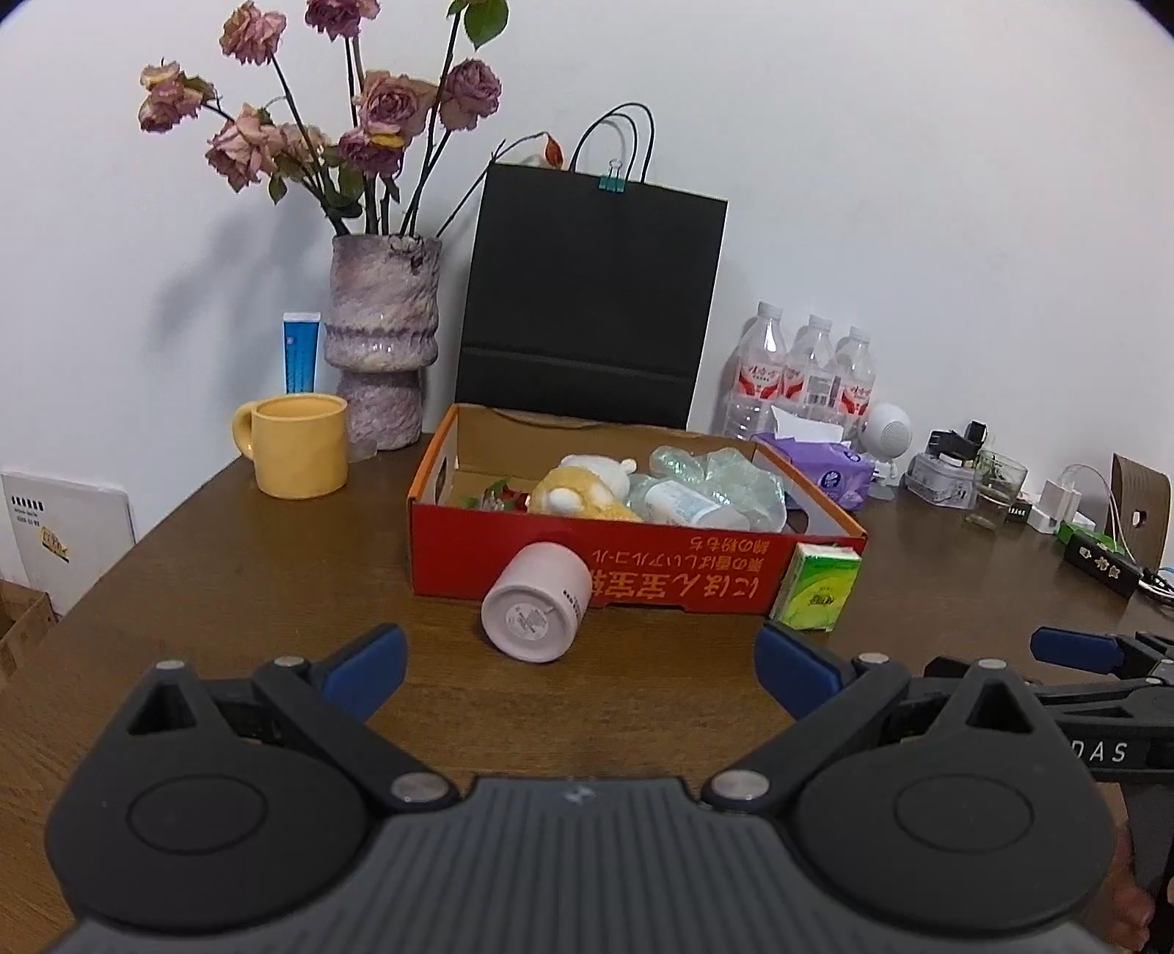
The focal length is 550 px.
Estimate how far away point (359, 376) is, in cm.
56.0
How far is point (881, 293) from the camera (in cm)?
67.9
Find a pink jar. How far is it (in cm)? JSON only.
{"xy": [536, 613], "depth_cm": 30.2}
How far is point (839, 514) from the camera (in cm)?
41.8
